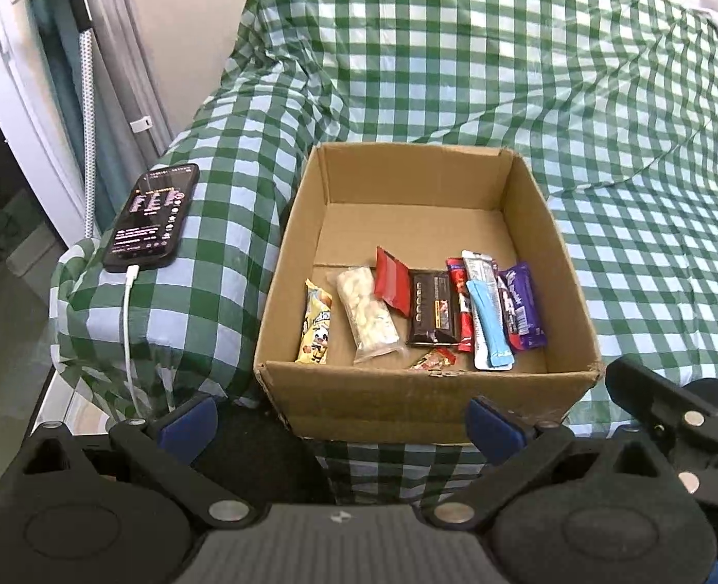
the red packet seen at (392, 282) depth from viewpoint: 0.427 m
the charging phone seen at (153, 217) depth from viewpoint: 0.345 m
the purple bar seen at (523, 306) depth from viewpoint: 0.407 m
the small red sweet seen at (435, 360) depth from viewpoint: 0.387 m
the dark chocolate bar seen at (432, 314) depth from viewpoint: 0.414 m
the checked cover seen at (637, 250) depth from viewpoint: 0.529 m
